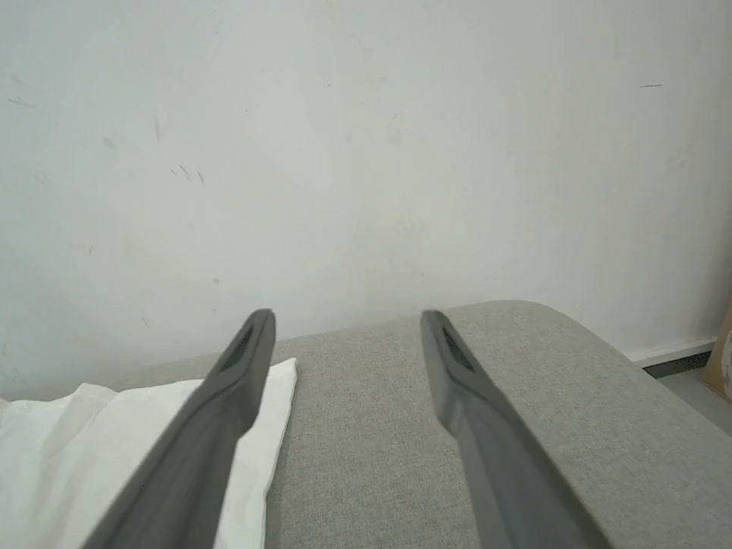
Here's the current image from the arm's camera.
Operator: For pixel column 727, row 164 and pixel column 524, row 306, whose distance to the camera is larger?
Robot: Pixel column 727, row 164
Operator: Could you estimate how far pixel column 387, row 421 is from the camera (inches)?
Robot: 11.9 inches
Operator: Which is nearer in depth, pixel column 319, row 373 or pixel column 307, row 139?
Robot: Pixel column 319, row 373
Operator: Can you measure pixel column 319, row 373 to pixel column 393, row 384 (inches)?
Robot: 3.1 inches
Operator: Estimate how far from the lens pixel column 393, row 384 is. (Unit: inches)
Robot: 13.7 inches
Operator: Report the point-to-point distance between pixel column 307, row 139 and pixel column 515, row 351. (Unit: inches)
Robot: 14.5 inches
